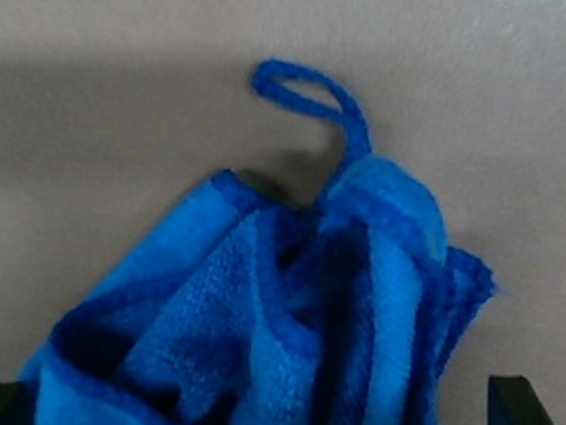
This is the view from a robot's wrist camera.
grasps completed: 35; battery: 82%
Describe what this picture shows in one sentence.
A crumpled blue cloth with a loop at its top lies on a plain greyish-beige surface, with dark gripper tips at the lower edges of the view.
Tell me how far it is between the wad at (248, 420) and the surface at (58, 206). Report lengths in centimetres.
7.0
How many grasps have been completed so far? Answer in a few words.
35 grasps completed
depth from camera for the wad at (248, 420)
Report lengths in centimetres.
15.8
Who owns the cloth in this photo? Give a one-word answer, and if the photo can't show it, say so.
Unknown
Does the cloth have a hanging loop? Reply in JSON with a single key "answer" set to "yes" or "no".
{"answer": "yes"}
